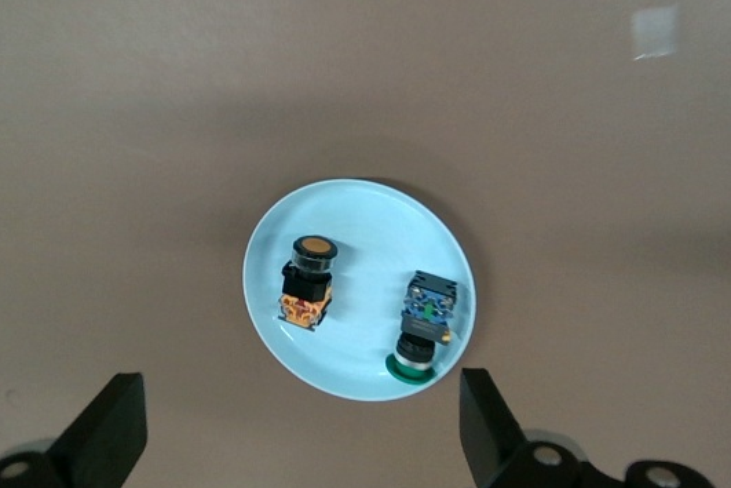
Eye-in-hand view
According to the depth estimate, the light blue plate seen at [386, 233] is 41 centimetres from the camera.
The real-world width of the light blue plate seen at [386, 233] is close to 18 centimetres.
